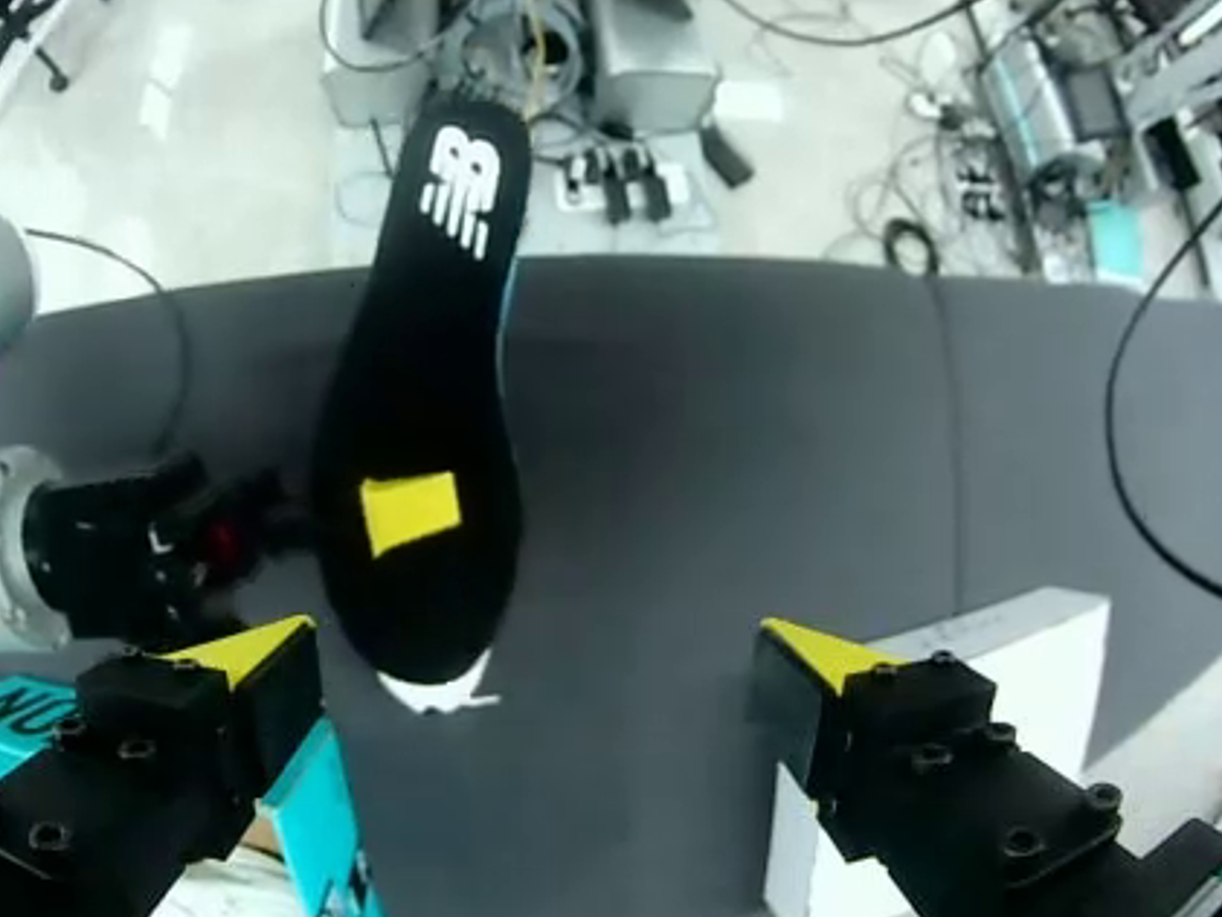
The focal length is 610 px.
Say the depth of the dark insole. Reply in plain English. 23.9 centimeters or so.
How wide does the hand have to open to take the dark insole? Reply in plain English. That'd be about 6.9 centimeters.
